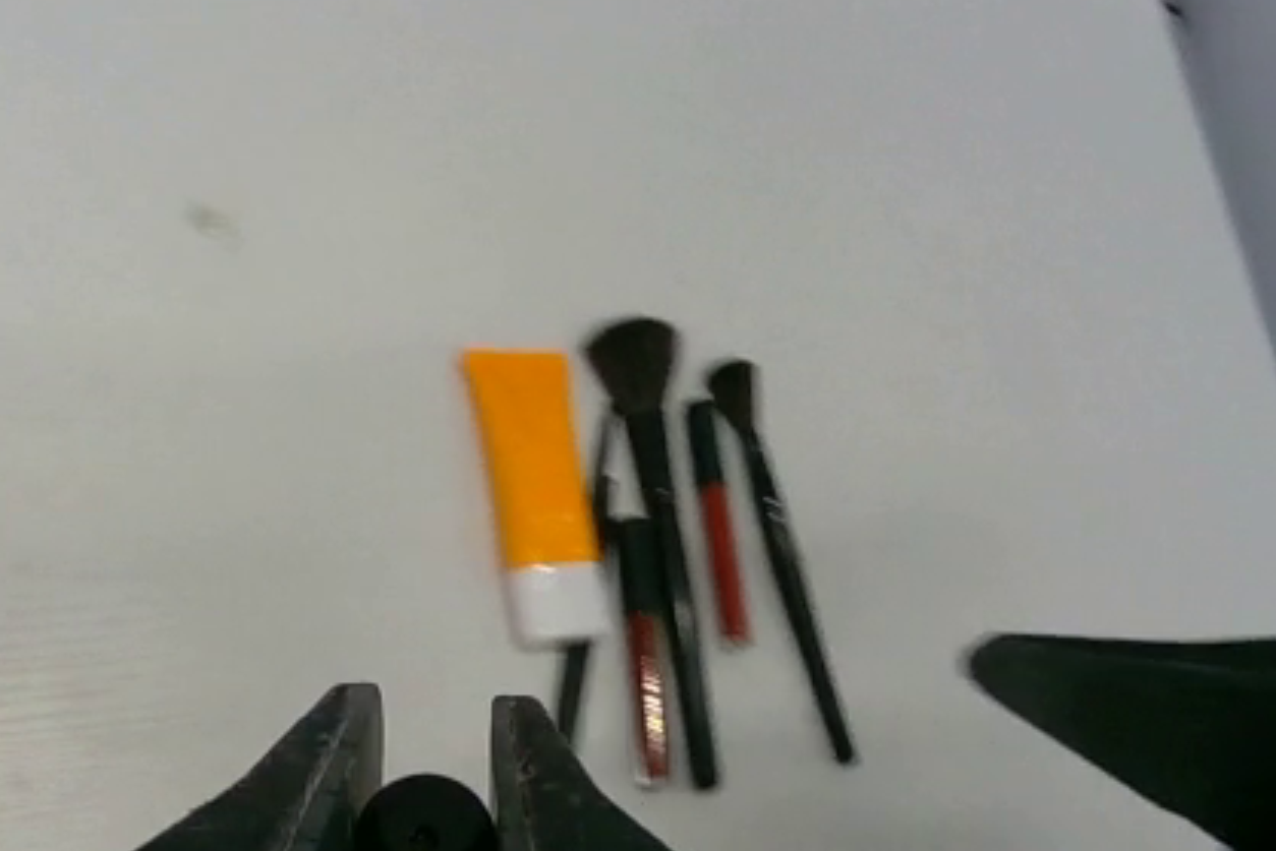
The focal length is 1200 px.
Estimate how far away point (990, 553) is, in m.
0.546
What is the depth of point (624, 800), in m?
0.437
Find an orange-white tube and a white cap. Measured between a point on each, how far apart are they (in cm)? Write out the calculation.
Orange-white tube: pixel (526, 410), depth ≈ 45.8 cm
White cap: pixel (560, 605), depth ≈ 43.6 cm
Offset across the image ≈ 7.5 cm
Depth offset = 45.8 - 43.6 = 2.2 cm
Distance = sqrt(offset across the image^2 + depth offset^2) = sqrt(7.5^2 + 2.2^2) = 7.8 cm
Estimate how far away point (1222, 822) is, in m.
0.262
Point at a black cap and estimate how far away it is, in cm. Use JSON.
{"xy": [422, 837], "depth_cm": 12.2}
